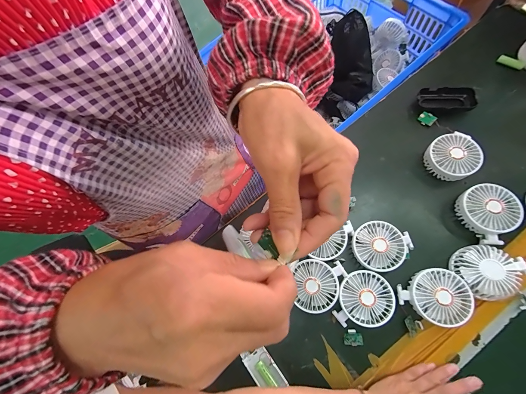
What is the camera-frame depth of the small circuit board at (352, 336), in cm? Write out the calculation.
Edge pixels: (343, 338), (362, 338)
True size parallel to the image plane ~ 3.4 cm
Size in pixels = 362 - 343 = 19 px
Focal length ~ 240 px
Distance = focal length * true size / size in pixels = 240 * 3.4 / 19 = 42.9 cm
